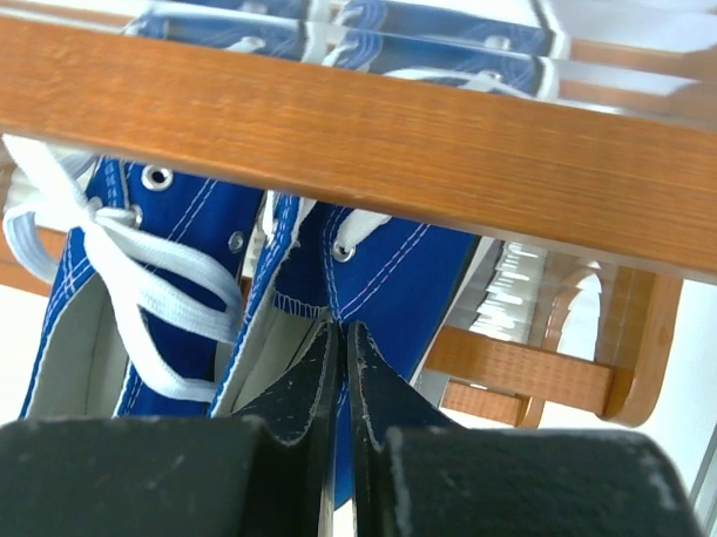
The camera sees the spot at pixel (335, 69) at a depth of 7.2 centimeters.
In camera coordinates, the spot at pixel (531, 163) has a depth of 6.7 centimeters.
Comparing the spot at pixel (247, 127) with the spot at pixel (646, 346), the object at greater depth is the spot at pixel (646, 346).
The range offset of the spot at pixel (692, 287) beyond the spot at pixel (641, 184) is 26.4 centimeters.
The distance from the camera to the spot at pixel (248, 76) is 7.4 centimeters.
